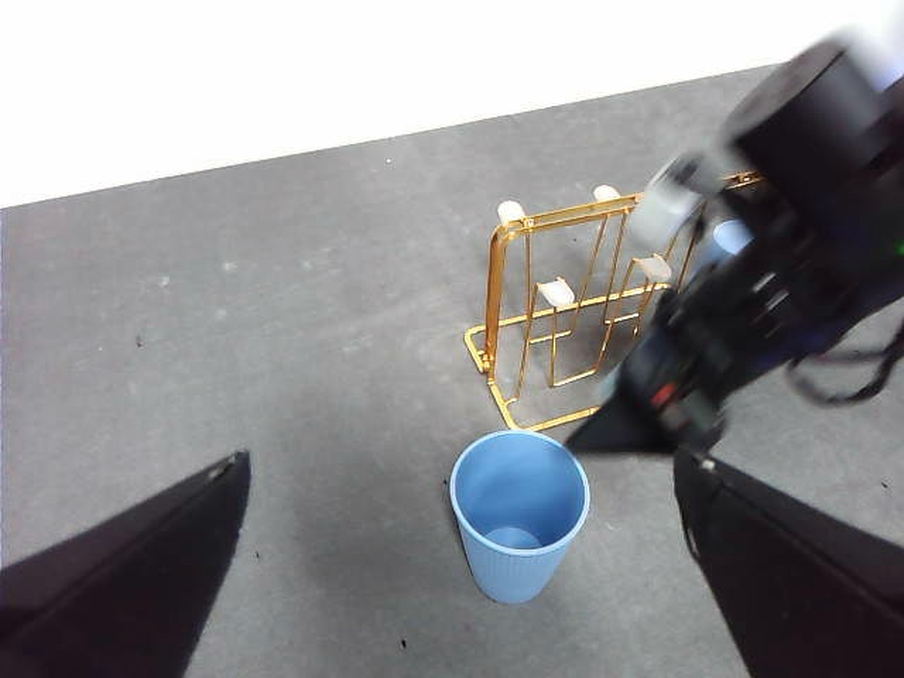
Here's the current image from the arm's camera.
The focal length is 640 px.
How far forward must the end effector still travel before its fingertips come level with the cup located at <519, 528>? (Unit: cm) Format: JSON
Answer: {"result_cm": 28.0}
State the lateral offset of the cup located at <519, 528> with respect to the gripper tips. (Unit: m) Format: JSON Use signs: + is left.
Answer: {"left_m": -0.042}
